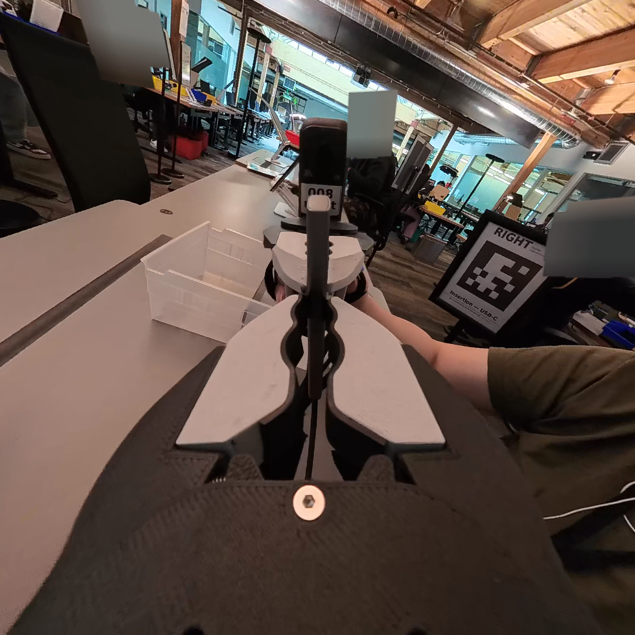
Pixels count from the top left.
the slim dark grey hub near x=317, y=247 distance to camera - 11.1 centimetres
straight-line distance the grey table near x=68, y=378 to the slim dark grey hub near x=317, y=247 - 34.2 centimetres
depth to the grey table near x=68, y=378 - 29.3 centimetres
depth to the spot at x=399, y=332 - 40.1 centimetres
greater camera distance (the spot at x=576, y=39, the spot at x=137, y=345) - the spot at x=576, y=39
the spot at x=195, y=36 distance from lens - 491.8 centimetres
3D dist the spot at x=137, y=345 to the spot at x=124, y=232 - 34.5 centimetres
